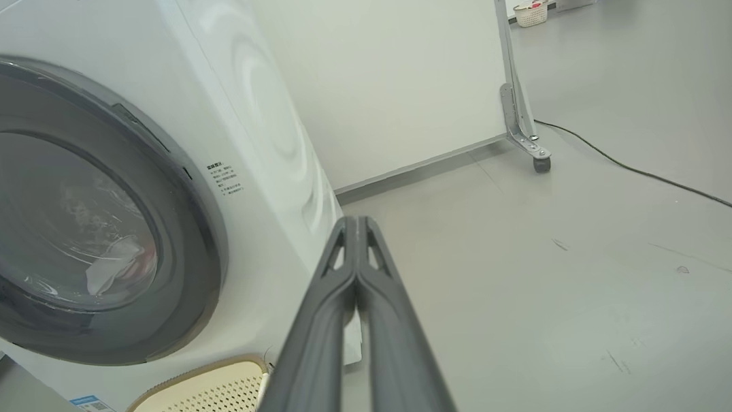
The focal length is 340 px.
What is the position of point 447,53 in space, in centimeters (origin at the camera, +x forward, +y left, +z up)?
(87.6, -21.3, 39.7)

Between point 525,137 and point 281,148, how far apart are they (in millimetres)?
778

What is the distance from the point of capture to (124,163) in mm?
350

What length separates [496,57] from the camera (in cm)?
89.7

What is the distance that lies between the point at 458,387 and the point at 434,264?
0.946 ft

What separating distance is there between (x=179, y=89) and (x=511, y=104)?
2.982 feet

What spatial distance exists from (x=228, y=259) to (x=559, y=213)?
2.356ft

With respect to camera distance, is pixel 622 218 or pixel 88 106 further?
pixel 622 218

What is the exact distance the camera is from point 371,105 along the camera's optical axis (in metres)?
0.937

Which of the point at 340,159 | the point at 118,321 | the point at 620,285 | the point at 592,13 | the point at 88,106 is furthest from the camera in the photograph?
the point at 592,13

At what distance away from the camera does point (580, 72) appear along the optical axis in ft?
4.596

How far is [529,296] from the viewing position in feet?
2.095

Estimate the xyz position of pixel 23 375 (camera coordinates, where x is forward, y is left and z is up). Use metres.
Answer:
(0.918, 1.032, -0.516)

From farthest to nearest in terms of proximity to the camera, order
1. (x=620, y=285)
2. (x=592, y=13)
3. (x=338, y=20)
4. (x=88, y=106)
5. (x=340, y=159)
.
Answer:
(x=592, y=13), (x=340, y=159), (x=338, y=20), (x=620, y=285), (x=88, y=106)

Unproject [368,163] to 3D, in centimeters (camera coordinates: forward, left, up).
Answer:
(104.6, -0.7, 13.2)

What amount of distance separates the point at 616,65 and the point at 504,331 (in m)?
1.313

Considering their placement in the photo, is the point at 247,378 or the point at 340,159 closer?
the point at 247,378

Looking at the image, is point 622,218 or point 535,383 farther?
point 622,218

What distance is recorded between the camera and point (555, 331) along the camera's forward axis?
0.570 metres

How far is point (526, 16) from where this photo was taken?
2.332m

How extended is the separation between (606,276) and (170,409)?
31.13 inches

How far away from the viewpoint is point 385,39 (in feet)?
2.746

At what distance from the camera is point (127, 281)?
0.494 m
